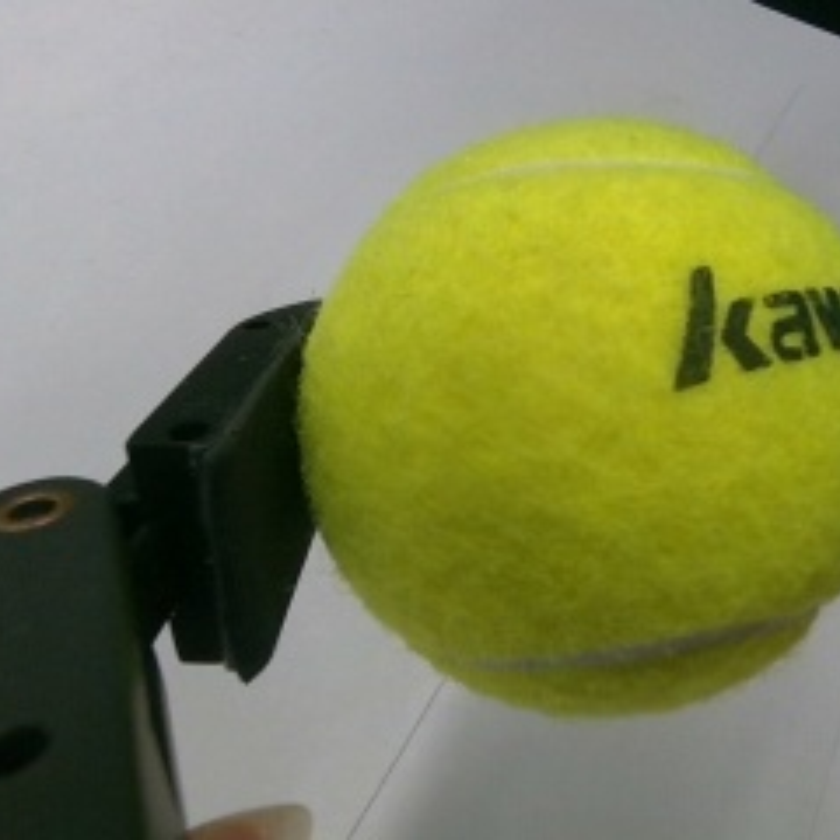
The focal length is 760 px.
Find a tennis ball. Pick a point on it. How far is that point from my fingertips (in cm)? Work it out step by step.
Where the fingertips would meet: pixel (568, 387), depth ~ 10.8 cm
Tennis ball: pixel (603, 400), depth ~ 6.7 cm
Ahead = object depth - fingertip depth = 6.7 - 10.8 = -4.1 cm
Right of the fingertips ~ 0.1 cm
Down from the fingertips ~ 0.3 cm
Straight-line distance = sqrt(ahead**2 + right**2 + down**2) = sqrt((-4.1)**2 + 0.1**2 + 0.3**2) = 4.1 cm
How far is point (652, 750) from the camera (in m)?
0.181
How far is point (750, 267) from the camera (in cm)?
7.1
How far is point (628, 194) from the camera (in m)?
0.072
